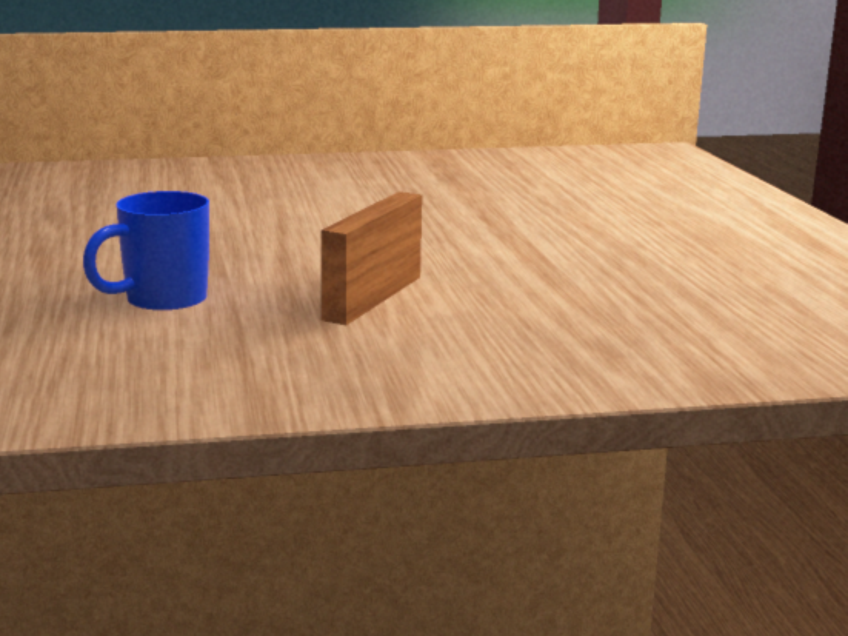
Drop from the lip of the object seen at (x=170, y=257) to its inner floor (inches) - 3.0 inches
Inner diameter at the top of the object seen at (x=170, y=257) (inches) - 2.8 inches
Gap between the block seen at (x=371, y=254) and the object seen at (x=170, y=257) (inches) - 4.1 inches
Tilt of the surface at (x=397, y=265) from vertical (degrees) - 0 degrees
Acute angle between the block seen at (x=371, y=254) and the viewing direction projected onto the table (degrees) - 25 degrees
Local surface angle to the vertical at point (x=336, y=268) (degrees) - 0 degrees
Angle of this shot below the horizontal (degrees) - 20 degrees
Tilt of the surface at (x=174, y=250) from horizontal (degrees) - 87 degrees
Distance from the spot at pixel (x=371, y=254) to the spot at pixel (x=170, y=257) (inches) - 6.4 inches
